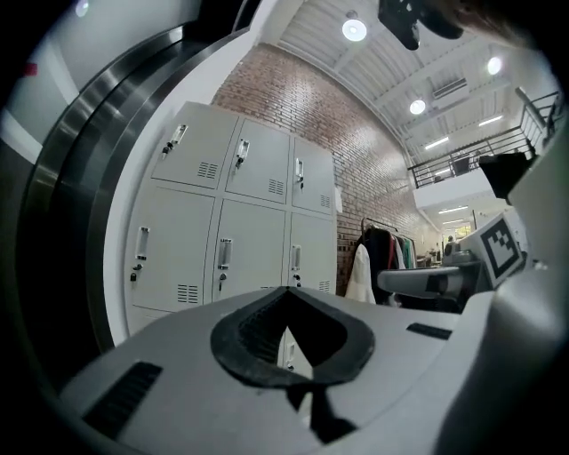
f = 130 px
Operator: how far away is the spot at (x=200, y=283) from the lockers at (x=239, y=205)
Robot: 30.7 cm
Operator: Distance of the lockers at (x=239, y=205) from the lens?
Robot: 48.9 cm
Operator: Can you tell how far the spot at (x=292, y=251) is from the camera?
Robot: 56.3 cm
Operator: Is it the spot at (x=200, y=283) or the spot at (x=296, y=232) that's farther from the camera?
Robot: the spot at (x=296, y=232)
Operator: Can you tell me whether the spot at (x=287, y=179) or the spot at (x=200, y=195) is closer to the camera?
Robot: the spot at (x=200, y=195)
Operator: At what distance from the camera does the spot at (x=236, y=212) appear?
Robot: 47.8 cm
